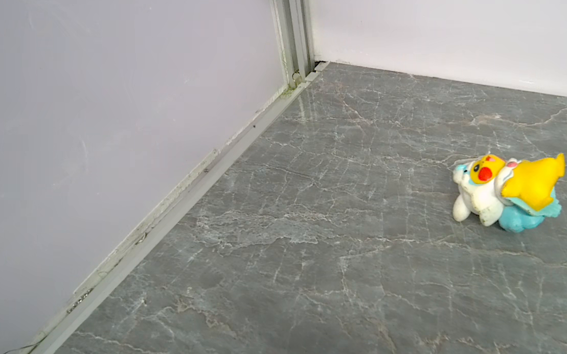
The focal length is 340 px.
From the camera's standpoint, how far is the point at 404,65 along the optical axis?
1.430ft

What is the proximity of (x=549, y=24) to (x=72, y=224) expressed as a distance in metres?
0.476

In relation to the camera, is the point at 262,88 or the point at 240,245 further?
the point at 262,88

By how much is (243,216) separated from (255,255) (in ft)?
0.126

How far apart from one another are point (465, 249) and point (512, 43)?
0.271 metres

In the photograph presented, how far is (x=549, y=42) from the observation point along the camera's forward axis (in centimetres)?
33.2

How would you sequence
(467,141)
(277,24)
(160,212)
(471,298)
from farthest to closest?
1. (277,24)
2. (160,212)
3. (467,141)
4. (471,298)

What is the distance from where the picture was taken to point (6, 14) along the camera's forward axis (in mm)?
238

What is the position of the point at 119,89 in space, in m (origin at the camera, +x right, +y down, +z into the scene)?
(-0.123, -0.063, 0.305)

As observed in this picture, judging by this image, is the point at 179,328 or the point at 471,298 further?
the point at 179,328

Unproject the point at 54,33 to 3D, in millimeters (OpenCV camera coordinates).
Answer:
(-142, -85, 260)

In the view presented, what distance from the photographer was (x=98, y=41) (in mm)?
284

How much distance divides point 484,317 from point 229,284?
16.1 cm

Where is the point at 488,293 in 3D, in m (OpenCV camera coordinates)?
(0.126, 0.067, 0.189)

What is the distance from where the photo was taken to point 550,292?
0.593 ft

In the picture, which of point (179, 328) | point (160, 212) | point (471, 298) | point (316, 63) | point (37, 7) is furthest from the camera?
point (316, 63)

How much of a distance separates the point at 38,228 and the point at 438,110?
347 millimetres

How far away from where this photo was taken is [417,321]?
0.189 metres

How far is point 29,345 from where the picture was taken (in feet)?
0.922

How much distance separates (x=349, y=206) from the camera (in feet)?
0.869

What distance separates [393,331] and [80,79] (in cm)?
26.5

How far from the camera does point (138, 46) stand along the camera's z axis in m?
0.310
